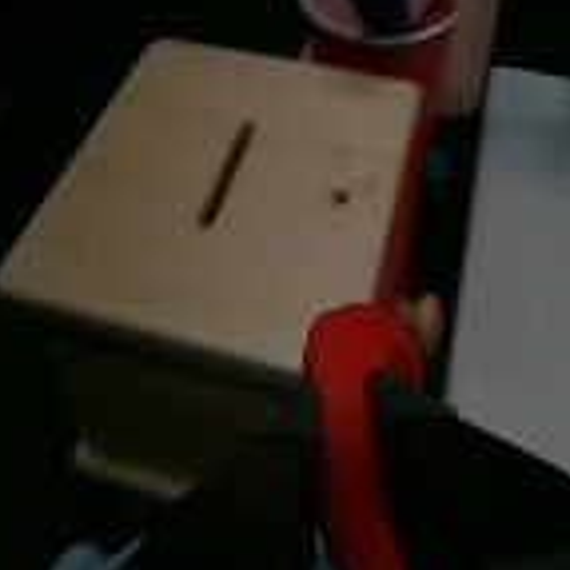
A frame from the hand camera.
> Length of the straight line joining the spot at x=524, y=312 and the spot at x=380, y=492?
A: 3.4 centimetres B: 28.0 centimetres C: 6.9 centimetres D: 13.9 centimetres
B
> Guess how far the spot at x=524, y=312 is from the lens.
A: 37.3 centimetres B: 57.5 centimetres
A
> I'm checking: the spot at x=380, y=492 further than 20 centimetres from the camera?
A: Yes B: No
B
> What distance is the spot at x=492, y=53 from the camera at?
A: 52.7 centimetres B: 29.2 centimetres
A
> What distance separates the spot at x=189, y=213 from the camera?
A: 29.7 centimetres B: 62.1 centimetres C: 14.2 centimetres D: 129.8 centimetres
A
> Looking at this photo, what's the depth of the spot at x=460, y=45?
A: 52.4 centimetres B: 26.1 centimetres
A
> Guess how far the spot at x=149, y=25 is from the lens.
A: 63.0 centimetres B: 125.4 centimetres
A
